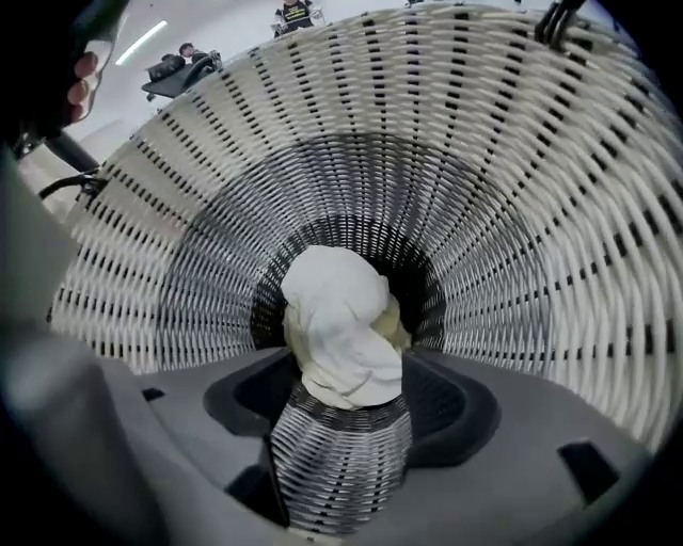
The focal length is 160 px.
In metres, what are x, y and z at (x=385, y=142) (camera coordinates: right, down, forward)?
(0.046, -0.156, 0.161)

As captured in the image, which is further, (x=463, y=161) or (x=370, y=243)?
(x=370, y=243)

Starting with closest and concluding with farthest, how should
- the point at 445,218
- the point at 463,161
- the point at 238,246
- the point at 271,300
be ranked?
1. the point at 463,161
2. the point at 445,218
3. the point at 238,246
4. the point at 271,300

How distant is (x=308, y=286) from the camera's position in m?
0.297

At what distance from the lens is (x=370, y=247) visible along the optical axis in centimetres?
33.4

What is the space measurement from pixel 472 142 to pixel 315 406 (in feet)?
1.280

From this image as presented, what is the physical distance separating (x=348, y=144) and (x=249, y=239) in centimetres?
20.1

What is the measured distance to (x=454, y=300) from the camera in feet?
0.655

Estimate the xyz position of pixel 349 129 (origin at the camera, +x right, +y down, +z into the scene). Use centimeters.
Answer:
(0.3, -17.8, 16.3)

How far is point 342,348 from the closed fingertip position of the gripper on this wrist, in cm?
13.8

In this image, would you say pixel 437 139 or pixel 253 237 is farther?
pixel 253 237

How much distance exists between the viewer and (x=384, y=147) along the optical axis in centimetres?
16.8

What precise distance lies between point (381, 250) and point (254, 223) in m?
0.238

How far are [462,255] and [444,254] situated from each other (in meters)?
0.034

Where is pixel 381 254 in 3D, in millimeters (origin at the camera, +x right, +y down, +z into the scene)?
(72, -38, 332)

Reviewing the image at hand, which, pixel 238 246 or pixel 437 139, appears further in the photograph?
pixel 238 246

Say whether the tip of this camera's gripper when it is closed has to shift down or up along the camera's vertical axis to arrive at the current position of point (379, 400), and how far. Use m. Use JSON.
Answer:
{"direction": "down", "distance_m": 0.135}

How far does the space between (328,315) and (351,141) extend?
0.252 meters

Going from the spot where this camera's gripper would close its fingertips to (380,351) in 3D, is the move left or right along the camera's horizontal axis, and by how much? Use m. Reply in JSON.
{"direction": "right", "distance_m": 0.054}

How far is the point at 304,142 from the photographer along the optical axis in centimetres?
18.3

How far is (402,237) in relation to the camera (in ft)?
0.884

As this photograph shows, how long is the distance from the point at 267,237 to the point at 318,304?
0.144 m

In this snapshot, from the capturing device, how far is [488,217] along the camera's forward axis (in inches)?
4.81

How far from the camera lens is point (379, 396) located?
20.2 centimetres

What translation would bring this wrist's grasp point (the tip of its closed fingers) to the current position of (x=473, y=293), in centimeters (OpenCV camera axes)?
(15.4, -2.8, 5.5)

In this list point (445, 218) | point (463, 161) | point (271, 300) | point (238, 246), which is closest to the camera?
point (463, 161)

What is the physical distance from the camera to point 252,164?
0.176 m
